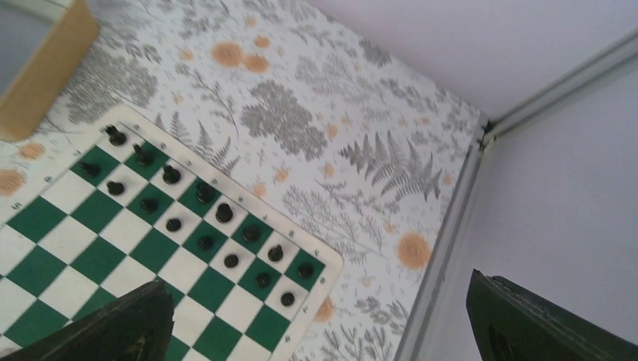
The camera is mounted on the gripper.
**Question:** If the gripper moves 10 inches in the direction it points, is it still short of the board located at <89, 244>, or not?
**Answer:** No

**Question:** I want to know how far the black pawn located at <116, 135> is from the camera.
**Answer:** 14.4 inches

**Question:** If the gripper were to line up with the board, would it shift left or right?
**Answer:** Left

**Question:** Gripper needs to go left or right to reach the black pawn located at <116, 135>?
**Answer:** Left

